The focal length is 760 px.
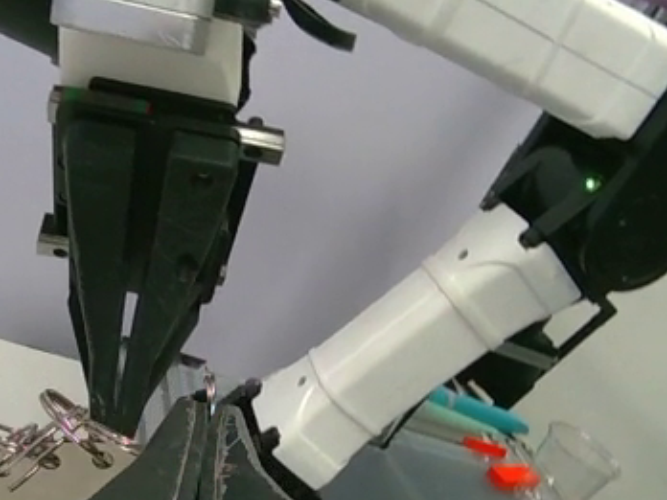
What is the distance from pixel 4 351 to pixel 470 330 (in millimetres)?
418

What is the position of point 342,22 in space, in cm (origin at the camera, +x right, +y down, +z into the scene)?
(0.5, -19.2, 66.9)

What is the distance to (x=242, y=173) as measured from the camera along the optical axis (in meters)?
0.268

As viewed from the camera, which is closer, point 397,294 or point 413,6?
point 413,6

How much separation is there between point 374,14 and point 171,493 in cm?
27.9

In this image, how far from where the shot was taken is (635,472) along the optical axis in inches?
89.83

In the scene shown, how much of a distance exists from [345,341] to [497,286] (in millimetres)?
91

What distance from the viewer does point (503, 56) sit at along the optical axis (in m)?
0.359

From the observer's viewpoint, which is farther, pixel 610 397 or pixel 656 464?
pixel 610 397

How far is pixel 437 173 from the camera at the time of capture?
0.764 m

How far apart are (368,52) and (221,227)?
1.503 feet

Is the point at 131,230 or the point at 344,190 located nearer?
the point at 131,230

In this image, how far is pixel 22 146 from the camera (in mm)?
638

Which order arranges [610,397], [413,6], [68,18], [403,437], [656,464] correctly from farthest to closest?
[610,397], [656,464], [403,437], [413,6], [68,18]

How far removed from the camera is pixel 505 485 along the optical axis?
88.5 cm

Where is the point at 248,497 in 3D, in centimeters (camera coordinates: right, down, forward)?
(-1.1, 3.1, 9.2)

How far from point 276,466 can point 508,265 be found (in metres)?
0.172

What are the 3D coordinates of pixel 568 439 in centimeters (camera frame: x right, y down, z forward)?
(26.0, 21.3, 86.1)

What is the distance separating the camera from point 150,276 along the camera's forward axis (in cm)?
25.7

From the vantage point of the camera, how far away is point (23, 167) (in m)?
0.645

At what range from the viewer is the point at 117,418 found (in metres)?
0.262

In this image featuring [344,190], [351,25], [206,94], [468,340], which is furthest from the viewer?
[344,190]

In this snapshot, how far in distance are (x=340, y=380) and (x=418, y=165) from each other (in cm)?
36.3
